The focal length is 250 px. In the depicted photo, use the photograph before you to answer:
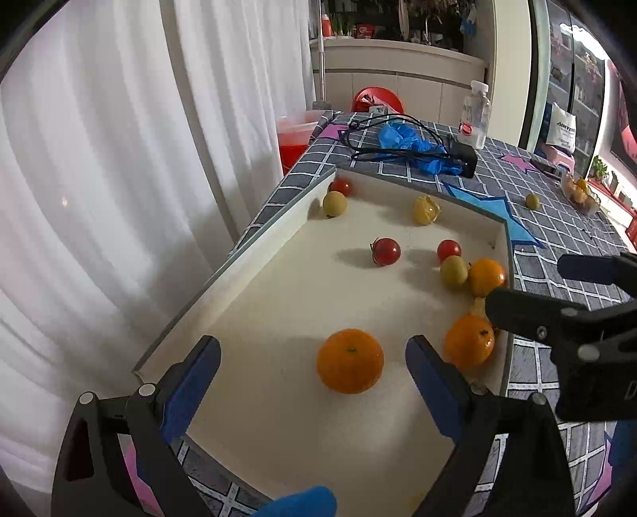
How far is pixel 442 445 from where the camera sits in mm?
108

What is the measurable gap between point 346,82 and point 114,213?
146.7 centimetres

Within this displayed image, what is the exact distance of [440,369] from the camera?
7.5 centimetres

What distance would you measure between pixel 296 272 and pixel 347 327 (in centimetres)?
6.6

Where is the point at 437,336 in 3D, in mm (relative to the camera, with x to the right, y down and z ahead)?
(92, 48, 159)

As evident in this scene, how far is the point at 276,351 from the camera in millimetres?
163

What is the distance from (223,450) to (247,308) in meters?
0.109

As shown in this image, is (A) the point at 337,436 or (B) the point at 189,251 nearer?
(A) the point at 337,436

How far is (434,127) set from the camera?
1.578ft

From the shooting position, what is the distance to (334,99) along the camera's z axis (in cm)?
127.5

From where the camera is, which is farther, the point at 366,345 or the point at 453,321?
the point at 453,321

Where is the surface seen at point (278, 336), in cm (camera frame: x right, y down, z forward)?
(-2.4, 4.6, 17.0)

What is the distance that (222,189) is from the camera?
647 millimetres

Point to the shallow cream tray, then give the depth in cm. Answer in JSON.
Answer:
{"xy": [254, 254], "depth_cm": 19.9}

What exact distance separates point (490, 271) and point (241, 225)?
73.8 centimetres

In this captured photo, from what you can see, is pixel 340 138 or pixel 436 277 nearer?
pixel 436 277

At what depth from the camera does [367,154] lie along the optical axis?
0.362m

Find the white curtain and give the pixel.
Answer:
(100, 198)

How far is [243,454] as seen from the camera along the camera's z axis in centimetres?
11.6
